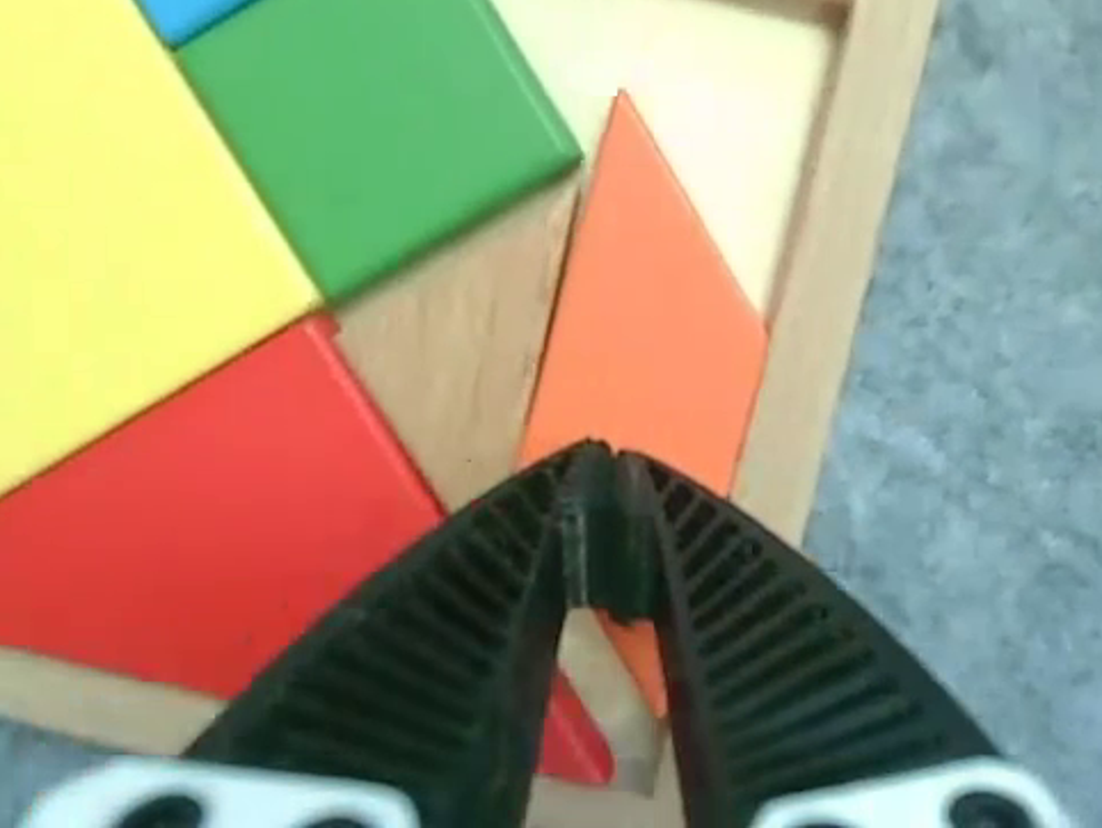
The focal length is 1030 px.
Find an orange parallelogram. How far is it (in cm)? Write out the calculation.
Location: (650, 305)
Edges: (565, 276), (762, 327)
Span in pixels = √((762 - 565)² + (327 - 276)²) = 203 px
Real span ≈ 2.4 cm
Depth = focal length · real span / span in pixels = 1030 · 2.4 / 203 = 12.2 cm
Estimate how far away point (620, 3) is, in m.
0.127
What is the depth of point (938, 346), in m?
0.131
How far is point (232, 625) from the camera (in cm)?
12.3
